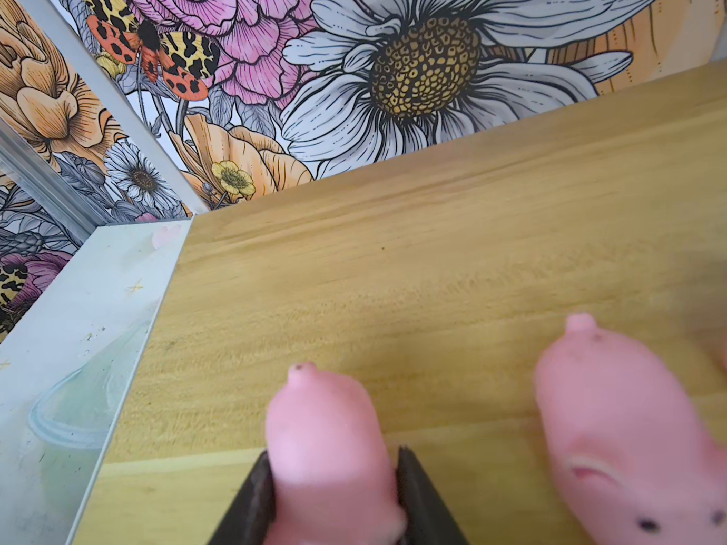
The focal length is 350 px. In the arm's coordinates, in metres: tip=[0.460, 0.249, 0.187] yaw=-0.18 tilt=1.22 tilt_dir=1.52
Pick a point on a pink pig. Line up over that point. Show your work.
Pink pig: at (646, 478)
Where the gripper would land: (331, 470)
Error right in the picture ≈ 0.066 m
Error up in the picture ≈ -0.008 m
Picture right, in the arm's axes = (cos(yaw), sin(yaw)) = (cos(-0.18), sin(-0.18)) = (0.984, -0.179)
Picture up, in the arm's axes = (-sin(yaw), cos(yaw)) = (0.179, 0.984)
Move = error right · picture right + error up · picture up = 0.066 · (0.984, -0.179) + (-0.008) · (0.179, 0.984) = (0.064, -0.020) m
New position = tip + move = (0.460, 0.249) + (0.064, -0.020) = (0.524, 0.229) m
Distance to move = √(0.064² + (-0.020)²) = 0.067 m
Lined up already (within 0.02 m)? 0.067 ≥ 0.02, so no
